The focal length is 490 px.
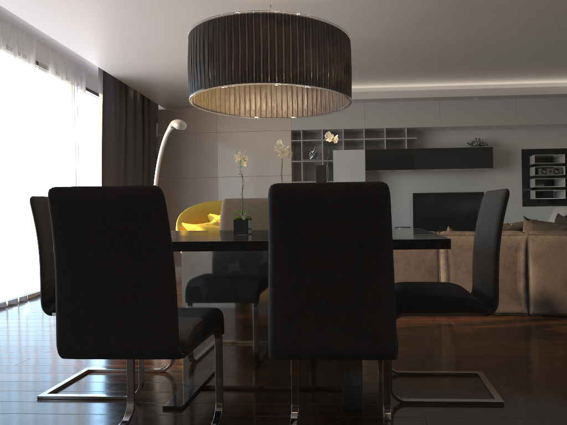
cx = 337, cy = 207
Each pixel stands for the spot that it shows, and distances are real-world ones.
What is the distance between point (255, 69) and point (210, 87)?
8.9 inches

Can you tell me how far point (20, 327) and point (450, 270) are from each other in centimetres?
338

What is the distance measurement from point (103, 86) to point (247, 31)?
15.5 ft

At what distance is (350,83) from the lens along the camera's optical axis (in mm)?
2361

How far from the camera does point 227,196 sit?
7549 millimetres

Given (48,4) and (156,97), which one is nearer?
(48,4)

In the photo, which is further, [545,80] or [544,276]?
[545,80]

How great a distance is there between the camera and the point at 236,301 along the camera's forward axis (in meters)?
2.40

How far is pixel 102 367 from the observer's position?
2768mm

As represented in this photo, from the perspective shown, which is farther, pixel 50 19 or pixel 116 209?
pixel 50 19

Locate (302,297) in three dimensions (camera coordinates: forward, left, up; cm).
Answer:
(152, 11, -28)

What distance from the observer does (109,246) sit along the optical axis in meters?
1.54

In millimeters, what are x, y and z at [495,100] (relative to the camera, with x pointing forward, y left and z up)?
(7324, -2389, 1613)

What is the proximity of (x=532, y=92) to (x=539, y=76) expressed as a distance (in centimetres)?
32

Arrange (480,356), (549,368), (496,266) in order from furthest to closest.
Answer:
(480,356)
(549,368)
(496,266)

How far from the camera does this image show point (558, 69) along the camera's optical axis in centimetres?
646

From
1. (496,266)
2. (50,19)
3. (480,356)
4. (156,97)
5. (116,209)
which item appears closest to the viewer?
(116,209)

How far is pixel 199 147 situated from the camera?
7624 millimetres

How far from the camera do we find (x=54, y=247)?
1.56 meters

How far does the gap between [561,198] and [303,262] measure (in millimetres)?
7119

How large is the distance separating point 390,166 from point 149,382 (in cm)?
543

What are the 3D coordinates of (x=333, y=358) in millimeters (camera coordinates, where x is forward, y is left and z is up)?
(1542, 11, -477)

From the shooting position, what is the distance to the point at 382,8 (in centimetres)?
395
